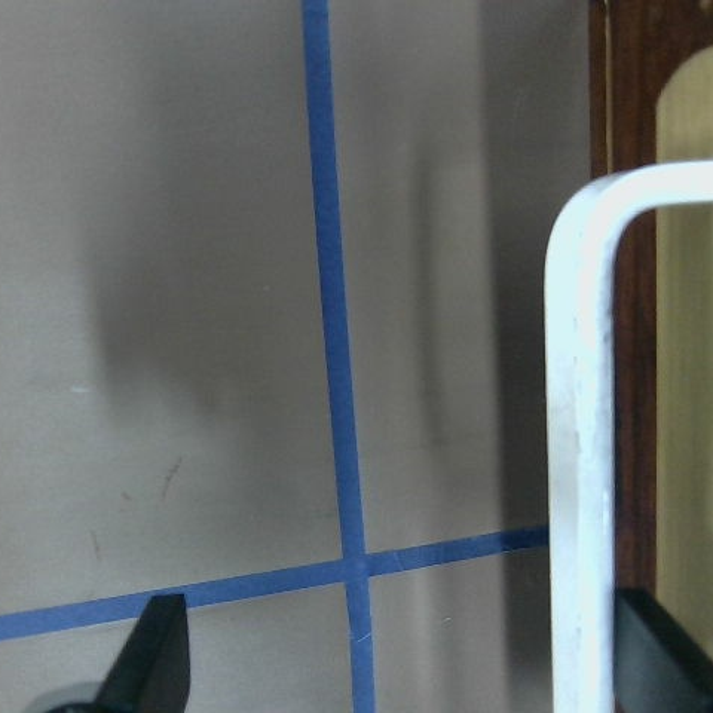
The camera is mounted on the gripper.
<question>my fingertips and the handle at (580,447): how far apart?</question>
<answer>Approx. 5.7 cm.</answer>
